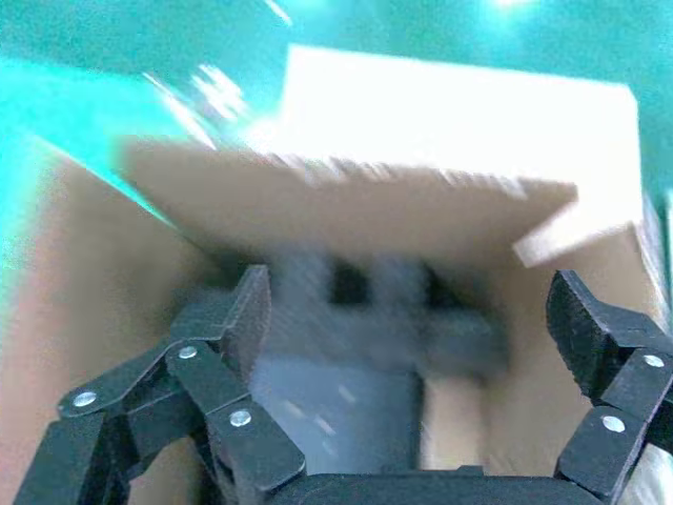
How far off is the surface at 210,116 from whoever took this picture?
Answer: About 18.5in
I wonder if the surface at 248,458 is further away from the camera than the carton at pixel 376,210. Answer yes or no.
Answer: No
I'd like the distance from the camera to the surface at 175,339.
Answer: About 4.5in
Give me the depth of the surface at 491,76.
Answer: About 18.1in
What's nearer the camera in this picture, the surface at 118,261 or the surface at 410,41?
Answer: The surface at 118,261
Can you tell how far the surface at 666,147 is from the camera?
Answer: About 17.6in
